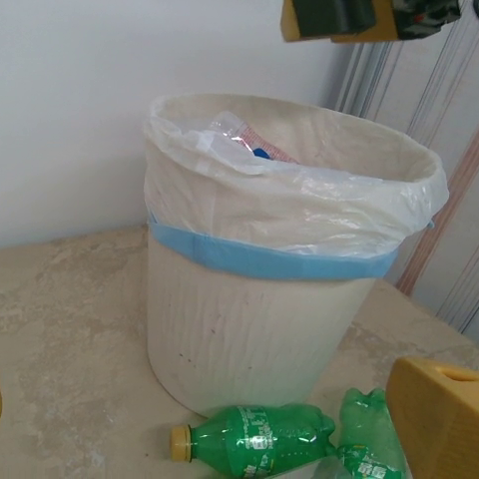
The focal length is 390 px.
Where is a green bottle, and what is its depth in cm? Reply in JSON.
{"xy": [248, 441], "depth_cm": 35.1}
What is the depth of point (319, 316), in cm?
32.5
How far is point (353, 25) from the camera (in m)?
0.257
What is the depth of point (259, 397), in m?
0.392
